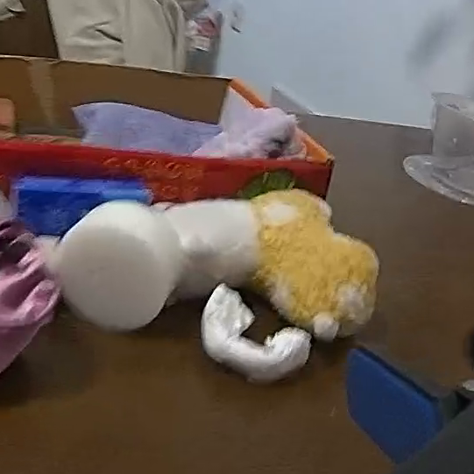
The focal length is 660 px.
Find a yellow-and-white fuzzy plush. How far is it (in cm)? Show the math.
Position in the image: (310, 264)
Opposite edges: (255, 225), (374, 310)
Size in pixels = sqrt((374 - 255)^2 + (310 - 225)^2) = 146 px
Physical size: about 8.0 cm
Distance from the camera = focal length * physical size / size in pixels = 660 * 8.0 / 146 = 36.2 cm
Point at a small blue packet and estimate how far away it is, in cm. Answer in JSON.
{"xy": [78, 202], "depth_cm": 35.1}
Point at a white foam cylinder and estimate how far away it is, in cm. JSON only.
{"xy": [117, 264], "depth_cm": 31.1}
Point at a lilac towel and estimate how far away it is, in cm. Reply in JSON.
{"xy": [144, 130], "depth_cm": 54.1}
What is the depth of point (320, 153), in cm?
42.0
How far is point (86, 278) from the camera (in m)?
0.318
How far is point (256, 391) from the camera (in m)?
0.297
